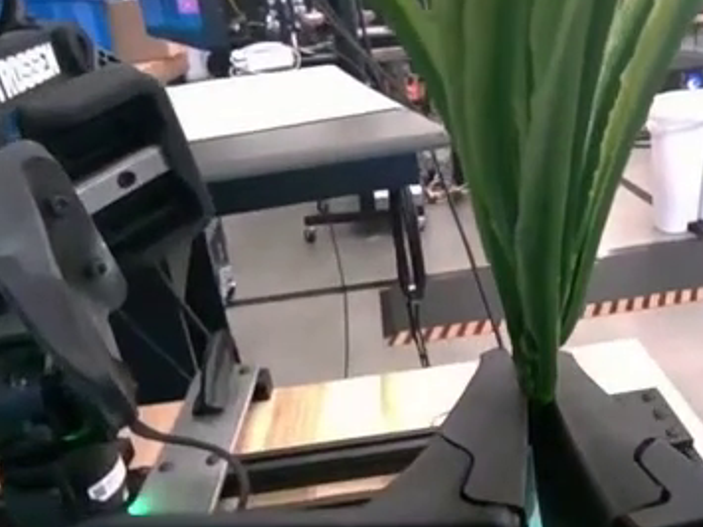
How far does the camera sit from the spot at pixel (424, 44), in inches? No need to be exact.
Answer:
3 in
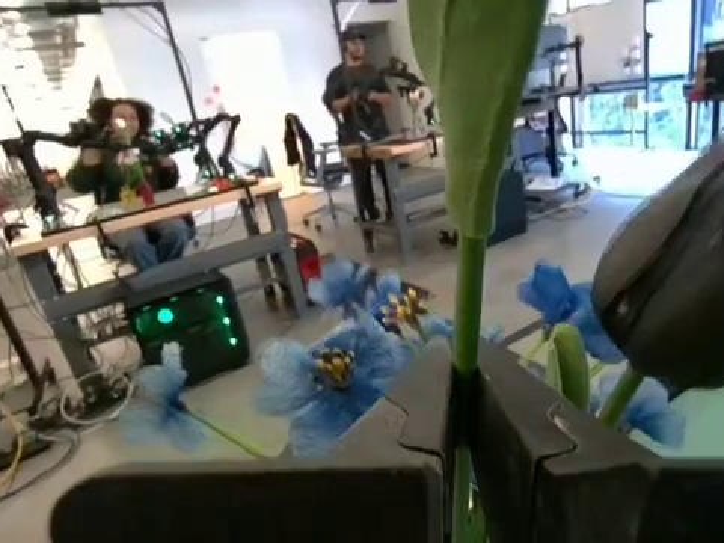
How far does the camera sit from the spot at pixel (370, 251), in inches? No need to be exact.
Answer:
151 in
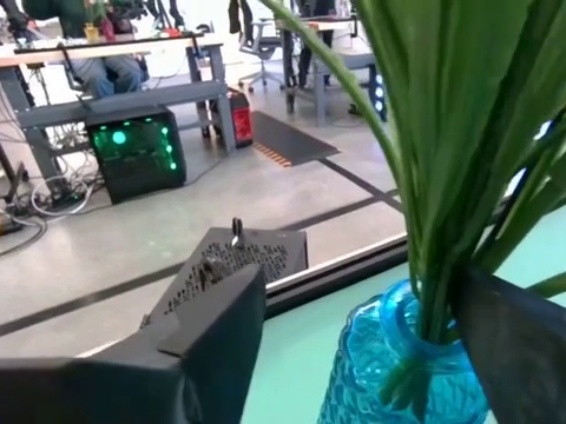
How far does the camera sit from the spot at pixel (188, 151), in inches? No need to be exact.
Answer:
122 in
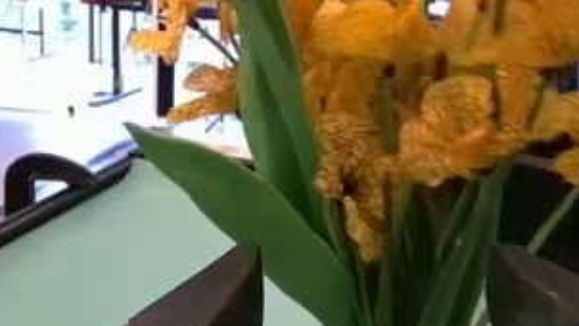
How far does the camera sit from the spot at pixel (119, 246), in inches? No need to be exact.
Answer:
24 in
